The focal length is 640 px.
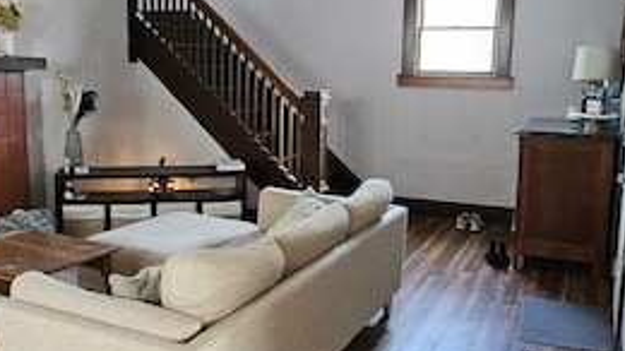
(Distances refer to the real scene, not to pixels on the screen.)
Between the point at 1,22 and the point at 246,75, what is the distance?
2.02 metres

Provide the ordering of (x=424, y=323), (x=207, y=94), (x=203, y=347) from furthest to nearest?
1. (x=207, y=94)
2. (x=424, y=323)
3. (x=203, y=347)

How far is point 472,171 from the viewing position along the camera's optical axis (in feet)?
19.2

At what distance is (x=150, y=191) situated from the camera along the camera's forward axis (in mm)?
4933

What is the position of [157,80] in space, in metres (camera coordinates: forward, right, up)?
(5.77, -1.43, 0.87)

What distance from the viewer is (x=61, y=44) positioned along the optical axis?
4940 mm

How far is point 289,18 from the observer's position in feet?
20.6

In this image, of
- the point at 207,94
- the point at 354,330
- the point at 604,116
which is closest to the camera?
the point at 354,330

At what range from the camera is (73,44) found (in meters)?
5.06

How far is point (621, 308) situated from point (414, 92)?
10.4 feet

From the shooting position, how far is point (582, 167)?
13.8 ft

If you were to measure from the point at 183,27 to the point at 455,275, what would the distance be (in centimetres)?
317

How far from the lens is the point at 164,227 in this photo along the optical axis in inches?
147

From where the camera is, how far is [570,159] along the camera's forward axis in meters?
4.25

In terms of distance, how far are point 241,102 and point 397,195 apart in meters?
1.76

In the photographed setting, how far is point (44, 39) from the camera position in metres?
4.78

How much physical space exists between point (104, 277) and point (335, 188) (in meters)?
3.28

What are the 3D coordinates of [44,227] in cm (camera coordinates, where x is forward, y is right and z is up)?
(434, -186, -35)

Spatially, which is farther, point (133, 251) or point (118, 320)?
point (133, 251)

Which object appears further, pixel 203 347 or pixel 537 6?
pixel 537 6

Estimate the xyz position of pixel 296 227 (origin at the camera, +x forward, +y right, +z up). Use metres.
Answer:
(2.54, -0.07, -0.20)

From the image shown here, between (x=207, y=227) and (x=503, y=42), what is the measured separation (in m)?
3.21

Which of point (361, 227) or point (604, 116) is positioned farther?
point (604, 116)
